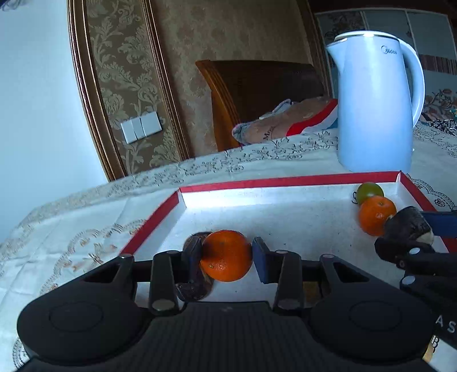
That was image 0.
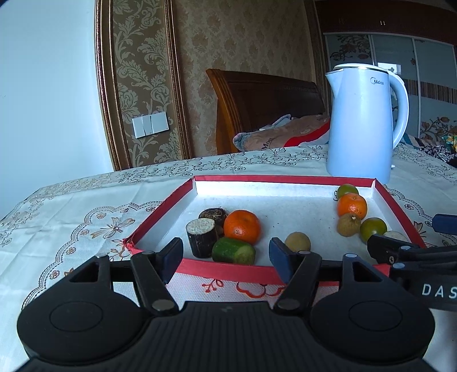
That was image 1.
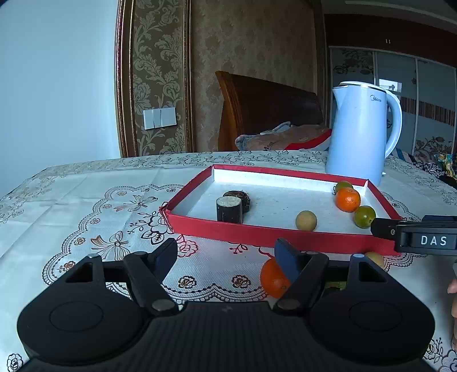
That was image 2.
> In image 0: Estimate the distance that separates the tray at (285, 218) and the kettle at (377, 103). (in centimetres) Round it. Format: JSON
{"result_cm": 22}
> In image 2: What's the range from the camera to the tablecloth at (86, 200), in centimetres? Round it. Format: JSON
{"result_cm": 35}
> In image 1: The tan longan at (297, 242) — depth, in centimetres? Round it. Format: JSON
{"result_cm": 20}
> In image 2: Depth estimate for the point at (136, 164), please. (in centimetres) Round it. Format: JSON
{"result_cm": 56}
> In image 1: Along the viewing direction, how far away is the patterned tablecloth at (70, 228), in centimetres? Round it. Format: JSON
{"result_cm": 31}
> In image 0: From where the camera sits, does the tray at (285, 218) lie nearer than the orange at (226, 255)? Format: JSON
{"result": false}
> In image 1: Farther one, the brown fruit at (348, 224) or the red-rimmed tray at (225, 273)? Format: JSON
{"result": "brown fruit"}
